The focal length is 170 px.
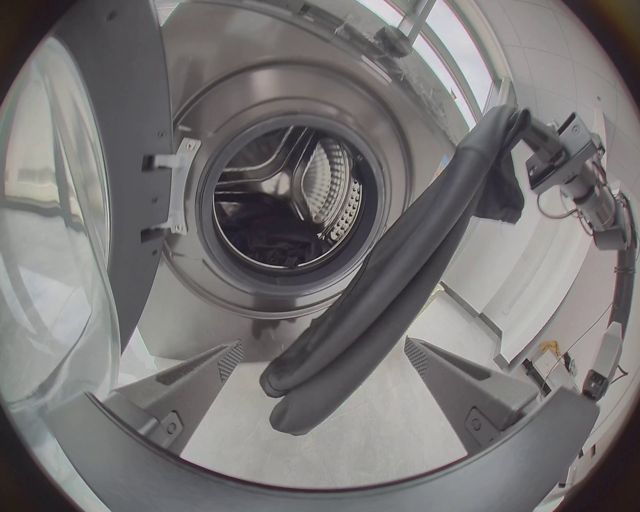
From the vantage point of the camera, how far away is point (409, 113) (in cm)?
21.8

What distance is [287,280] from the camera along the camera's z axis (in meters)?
0.36

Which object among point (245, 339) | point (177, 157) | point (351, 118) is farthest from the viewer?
point (245, 339)

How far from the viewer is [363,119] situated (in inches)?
8.49

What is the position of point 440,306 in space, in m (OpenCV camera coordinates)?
(1.214, 0.517, 1.487)

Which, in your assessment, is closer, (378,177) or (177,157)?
(177,157)

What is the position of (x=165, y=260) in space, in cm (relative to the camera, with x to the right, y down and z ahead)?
(-23.4, 0.9, 21.0)

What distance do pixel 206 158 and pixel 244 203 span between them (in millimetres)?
325

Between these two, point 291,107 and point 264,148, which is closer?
point 291,107

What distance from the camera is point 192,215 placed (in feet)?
0.66

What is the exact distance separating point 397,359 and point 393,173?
2.598 feet

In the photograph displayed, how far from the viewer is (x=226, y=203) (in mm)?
472

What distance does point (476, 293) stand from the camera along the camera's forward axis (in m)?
1.66

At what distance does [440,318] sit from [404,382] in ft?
3.09

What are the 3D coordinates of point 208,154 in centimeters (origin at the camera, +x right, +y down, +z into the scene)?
(-13.7, -12.4, 17.2)

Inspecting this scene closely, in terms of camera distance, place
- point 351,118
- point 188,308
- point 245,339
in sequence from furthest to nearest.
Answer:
point 245,339 → point 188,308 → point 351,118

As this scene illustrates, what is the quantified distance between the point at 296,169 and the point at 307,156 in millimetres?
49

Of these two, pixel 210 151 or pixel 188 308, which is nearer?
pixel 210 151

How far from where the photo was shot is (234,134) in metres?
0.17

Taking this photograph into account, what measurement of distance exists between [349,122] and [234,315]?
1.293 feet

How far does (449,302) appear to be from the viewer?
1714 millimetres

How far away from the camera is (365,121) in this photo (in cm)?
21.7

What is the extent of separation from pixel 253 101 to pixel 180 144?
104 millimetres
